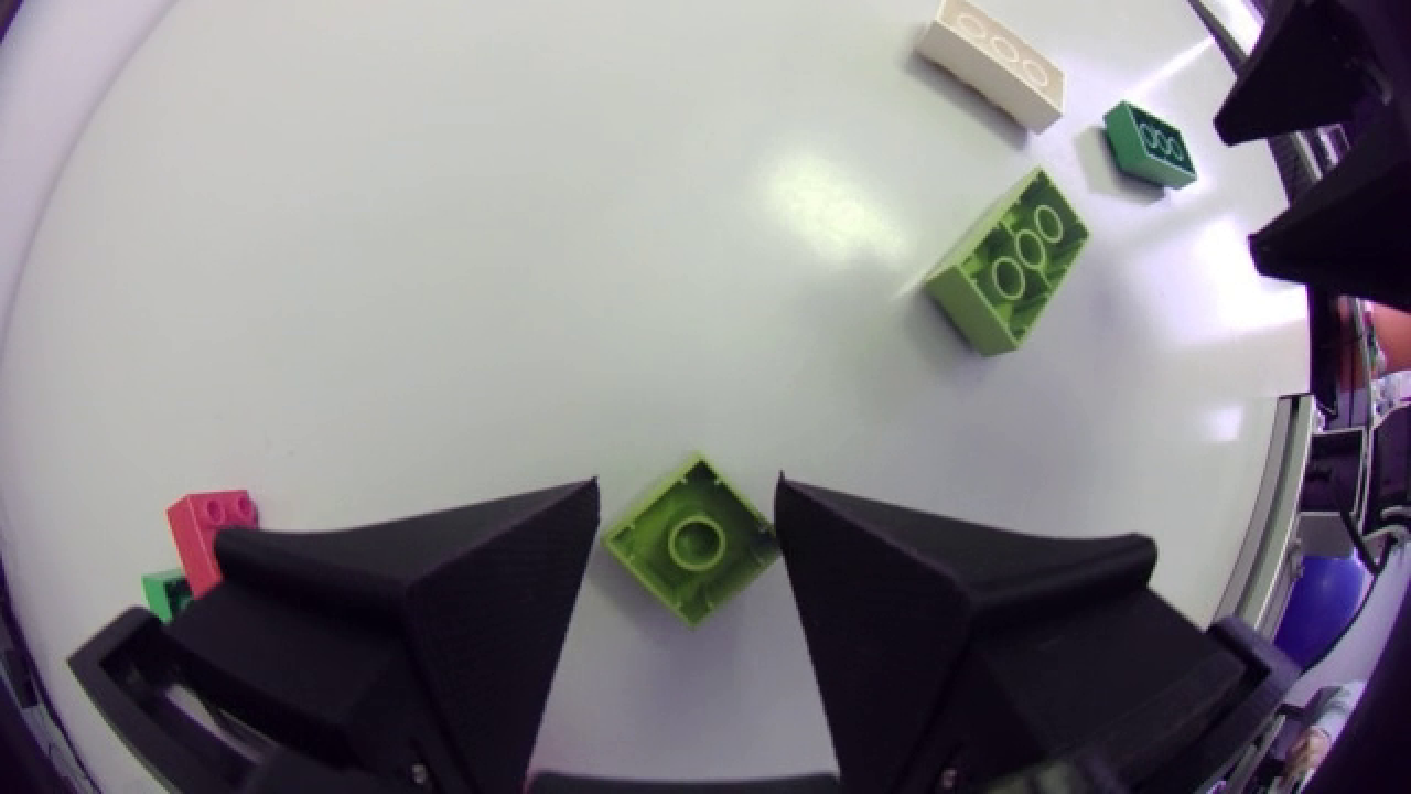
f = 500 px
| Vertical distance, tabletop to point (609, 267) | 0.0 inches |
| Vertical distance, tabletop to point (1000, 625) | 3.7 inches |
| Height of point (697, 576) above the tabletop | 0.7 inches |
